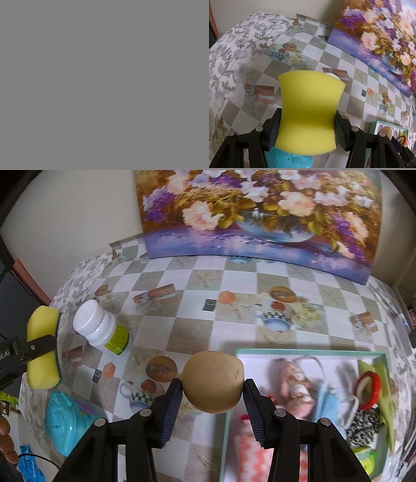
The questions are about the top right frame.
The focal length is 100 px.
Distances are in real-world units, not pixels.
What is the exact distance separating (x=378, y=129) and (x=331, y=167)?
7.87 inches

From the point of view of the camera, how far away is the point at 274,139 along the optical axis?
0.248 ft

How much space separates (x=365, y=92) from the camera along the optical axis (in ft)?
1.020

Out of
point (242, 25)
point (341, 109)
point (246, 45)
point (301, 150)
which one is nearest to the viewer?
point (301, 150)

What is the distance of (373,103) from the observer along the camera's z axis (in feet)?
0.983

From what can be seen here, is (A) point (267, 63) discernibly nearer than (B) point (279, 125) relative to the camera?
No

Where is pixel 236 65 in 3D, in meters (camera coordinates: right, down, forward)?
(-0.245, -0.061, 0.249)

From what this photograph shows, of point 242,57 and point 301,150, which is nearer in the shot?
point 301,150

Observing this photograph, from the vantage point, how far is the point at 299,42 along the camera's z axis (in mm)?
342

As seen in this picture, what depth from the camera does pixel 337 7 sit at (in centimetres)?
32.9

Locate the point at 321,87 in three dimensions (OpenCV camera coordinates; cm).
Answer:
(0.9, 0.3, 9.9)

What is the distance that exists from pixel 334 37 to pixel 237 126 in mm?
436

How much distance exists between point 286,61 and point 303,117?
0.240 metres

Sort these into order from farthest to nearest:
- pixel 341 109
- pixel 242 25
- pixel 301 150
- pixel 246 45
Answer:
pixel 242 25
pixel 246 45
pixel 341 109
pixel 301 150

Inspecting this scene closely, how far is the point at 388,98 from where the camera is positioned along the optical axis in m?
0.328

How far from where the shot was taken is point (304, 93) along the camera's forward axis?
96mm

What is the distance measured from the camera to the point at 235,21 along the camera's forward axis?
522 mm

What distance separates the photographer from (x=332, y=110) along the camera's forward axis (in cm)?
10.3

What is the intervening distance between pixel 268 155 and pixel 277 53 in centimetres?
29.0

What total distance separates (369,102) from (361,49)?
0.678 feet

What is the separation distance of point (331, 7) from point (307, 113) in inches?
17.96

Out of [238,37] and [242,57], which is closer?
[242,57]

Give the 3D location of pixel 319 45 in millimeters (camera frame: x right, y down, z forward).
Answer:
(27, -147, 357)
